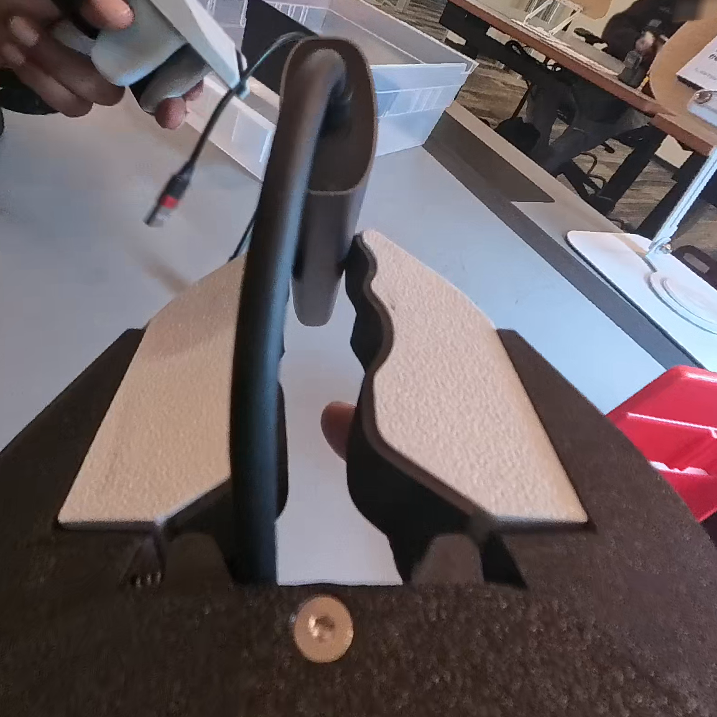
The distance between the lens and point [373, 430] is 7.8 centimetres.
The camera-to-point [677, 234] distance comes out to 236.1 centimetres.
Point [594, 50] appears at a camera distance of 213.1 centimetres.
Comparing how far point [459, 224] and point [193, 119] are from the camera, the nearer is point [193, 119].
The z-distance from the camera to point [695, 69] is 42.4 centimetres.
